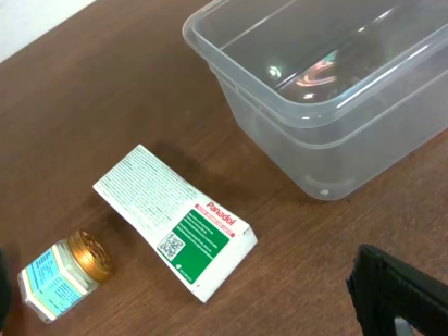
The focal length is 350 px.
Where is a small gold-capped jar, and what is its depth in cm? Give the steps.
Pixel: (70, 270)
Endpoints: (45, 252), (82, 298)
Size in the image = sqrt((82 - 45)**2 + (298 - 252)**2) = 59 px
Actual size ~ 3.8 cm
Depth = focal length * actual size / size in the image = 350 * 3.8 / 59 = 22.5 cm
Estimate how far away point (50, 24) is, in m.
0.574
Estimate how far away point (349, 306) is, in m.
0.188
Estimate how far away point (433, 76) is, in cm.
18.7
